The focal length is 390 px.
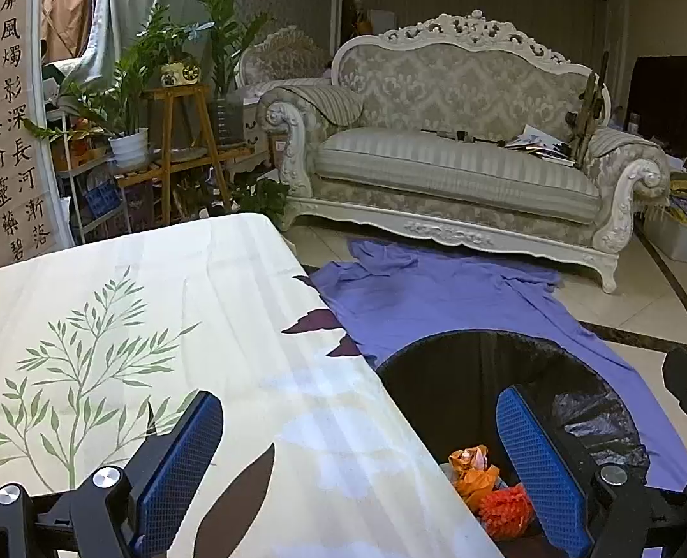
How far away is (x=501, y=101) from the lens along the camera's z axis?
6.044 ft

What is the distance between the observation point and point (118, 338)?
0.929 ft

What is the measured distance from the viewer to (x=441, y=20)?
1.92 metres

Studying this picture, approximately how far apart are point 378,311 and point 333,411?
3.694 feet

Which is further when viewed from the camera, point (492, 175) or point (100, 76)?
point (492, 175)

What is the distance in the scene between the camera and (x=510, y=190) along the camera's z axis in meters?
1.45

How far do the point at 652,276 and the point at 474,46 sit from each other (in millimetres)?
1644

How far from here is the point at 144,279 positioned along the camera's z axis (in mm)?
360

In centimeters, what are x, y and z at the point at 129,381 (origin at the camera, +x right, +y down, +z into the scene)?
(-15.5, 7.2, 24.5)

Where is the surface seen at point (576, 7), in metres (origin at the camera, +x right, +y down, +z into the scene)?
(2.938, -3.548, 3.461)

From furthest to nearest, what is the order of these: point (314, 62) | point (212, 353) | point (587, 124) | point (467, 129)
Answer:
1. point (314, 62)
2. point (467, 129)
3. point (587, 124)
4. point (212, 353)

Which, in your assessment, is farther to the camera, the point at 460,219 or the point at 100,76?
the point at 460,219

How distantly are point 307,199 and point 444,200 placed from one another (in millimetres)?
624

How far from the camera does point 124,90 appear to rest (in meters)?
1.12

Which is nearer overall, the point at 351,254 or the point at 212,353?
the point at 212,353

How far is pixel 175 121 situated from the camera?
130.6 centimetres

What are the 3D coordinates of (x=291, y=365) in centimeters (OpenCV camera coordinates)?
(-3.6, 6.0, 26.6)

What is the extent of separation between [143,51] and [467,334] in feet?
4.60

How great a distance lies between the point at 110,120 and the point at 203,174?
448 mm

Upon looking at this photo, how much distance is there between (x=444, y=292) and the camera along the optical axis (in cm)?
144.9

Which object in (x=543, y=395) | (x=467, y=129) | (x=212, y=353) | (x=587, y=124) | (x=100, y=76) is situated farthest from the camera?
(x=467, y=129)

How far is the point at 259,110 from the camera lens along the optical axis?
1.71m

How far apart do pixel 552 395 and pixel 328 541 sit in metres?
0.33
